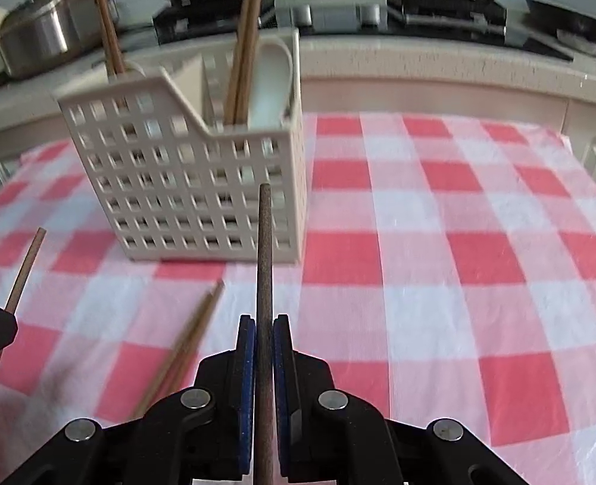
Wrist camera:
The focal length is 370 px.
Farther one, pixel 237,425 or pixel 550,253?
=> pixel 550,253
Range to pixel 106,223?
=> 32.0 cm
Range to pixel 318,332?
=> 21.9 cm
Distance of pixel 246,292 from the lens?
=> 24.7 cm
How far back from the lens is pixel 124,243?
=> 26.1 cm
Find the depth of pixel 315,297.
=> 24.0 cm
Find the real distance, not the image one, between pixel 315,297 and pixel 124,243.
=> 15.1 cm
